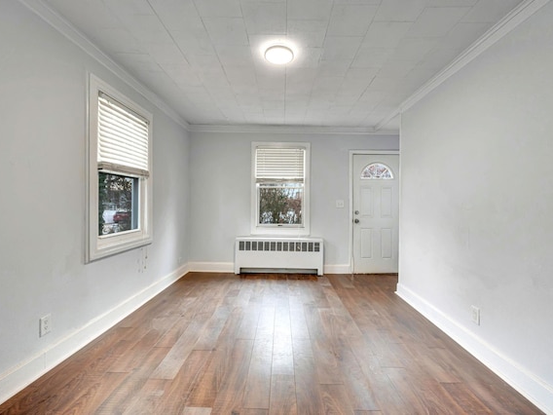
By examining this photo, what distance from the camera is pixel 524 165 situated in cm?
186

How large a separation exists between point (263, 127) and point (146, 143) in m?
2.01

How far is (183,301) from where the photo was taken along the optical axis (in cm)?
351

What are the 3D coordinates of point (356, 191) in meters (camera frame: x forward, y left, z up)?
(5.01, -1.34, 0.27)

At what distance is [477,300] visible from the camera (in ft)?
7.58

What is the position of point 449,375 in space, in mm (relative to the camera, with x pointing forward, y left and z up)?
(2014, -1164, -1130)

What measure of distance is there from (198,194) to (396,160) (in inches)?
133

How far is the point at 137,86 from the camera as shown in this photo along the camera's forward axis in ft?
10.5

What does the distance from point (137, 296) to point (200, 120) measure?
2703 millimetres

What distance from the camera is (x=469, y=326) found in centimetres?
240

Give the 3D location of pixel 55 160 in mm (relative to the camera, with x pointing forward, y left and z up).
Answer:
(2136, 1538, 330)

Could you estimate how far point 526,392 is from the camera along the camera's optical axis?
1.80m

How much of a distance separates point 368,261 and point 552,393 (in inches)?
132

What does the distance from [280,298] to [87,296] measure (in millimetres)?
2002

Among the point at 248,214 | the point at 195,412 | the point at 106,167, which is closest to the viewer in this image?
the point at 195,412

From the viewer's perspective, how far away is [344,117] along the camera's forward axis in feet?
14.4

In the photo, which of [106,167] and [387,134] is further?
[387,134]

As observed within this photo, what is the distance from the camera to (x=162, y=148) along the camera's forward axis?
3.92m

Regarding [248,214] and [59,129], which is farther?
[248,214]

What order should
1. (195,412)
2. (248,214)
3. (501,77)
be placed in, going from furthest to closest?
(248,214), (501,77), (195,412)

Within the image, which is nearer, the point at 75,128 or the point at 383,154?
the point at 75,128

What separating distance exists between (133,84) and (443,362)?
12.2ft

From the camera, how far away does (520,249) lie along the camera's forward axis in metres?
1.89
